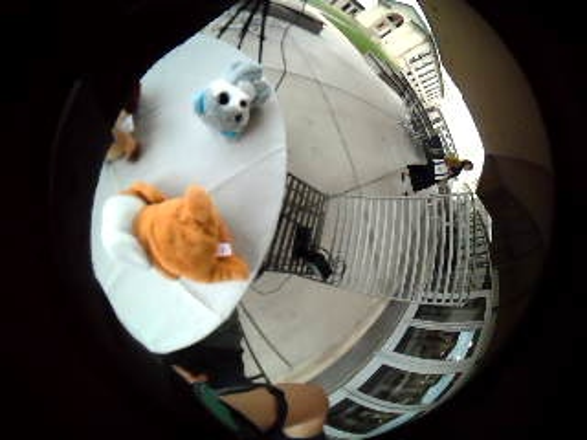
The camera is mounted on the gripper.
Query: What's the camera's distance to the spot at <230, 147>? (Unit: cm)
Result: about 19 centimetres
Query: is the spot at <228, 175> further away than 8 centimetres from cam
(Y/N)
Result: Y
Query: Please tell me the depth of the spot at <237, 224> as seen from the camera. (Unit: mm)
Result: about 189 millimetres
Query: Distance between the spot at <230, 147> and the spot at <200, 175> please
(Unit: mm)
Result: about 64 millimetres
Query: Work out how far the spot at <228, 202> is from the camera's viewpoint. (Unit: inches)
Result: about 7 inches
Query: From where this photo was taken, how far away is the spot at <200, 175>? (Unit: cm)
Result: about 17 centimetres
